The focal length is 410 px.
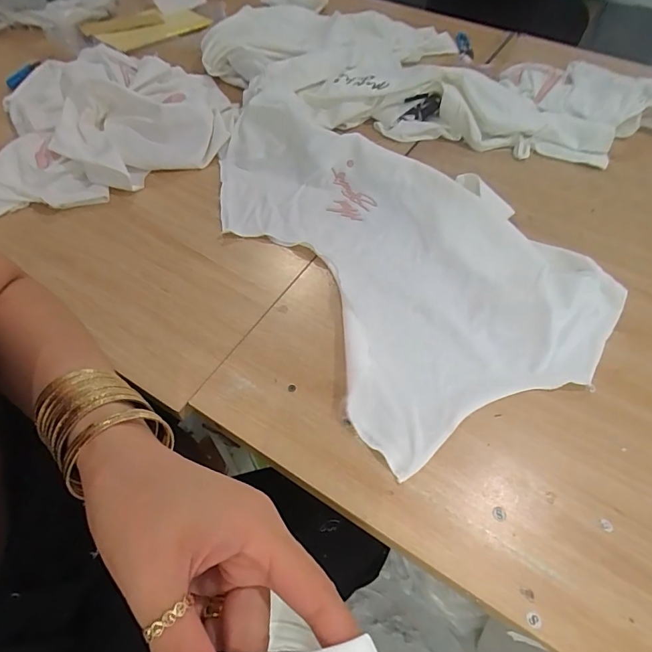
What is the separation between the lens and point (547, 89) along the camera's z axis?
0.703 m

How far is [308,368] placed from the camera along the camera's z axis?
1.443 feet

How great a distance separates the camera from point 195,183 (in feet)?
2.076

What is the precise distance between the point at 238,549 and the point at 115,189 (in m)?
0.594

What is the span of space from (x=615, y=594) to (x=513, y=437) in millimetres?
136

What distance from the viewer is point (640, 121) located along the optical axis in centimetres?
73.9

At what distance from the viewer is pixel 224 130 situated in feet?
2.137

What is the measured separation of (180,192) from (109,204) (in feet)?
0.336

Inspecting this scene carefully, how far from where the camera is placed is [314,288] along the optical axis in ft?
1.669

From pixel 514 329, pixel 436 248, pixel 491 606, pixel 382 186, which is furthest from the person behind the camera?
pixel 382 186

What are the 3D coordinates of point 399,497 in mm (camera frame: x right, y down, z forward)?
(66, 154, 371)

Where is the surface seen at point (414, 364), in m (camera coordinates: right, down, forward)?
(0.096, 0.042, 0.447)

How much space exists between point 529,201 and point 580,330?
252 millimetres

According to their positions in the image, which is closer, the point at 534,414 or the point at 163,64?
the point at 534,414

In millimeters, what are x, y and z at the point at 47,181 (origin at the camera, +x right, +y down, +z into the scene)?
(-407, -211, 576)

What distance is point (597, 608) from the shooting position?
331mm

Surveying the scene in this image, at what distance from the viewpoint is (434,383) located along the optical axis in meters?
0.435

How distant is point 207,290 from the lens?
502 millimetres

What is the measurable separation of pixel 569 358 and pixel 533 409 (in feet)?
0.238

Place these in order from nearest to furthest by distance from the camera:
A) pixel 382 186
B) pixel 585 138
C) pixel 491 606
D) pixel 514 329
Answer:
pixel 491 606
pixel 514 329
pixel 382 186
pixel 585 138

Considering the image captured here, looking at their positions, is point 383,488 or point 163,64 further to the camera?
point 163,64

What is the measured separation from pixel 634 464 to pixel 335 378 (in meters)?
0.297

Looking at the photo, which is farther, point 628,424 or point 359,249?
point 359,249
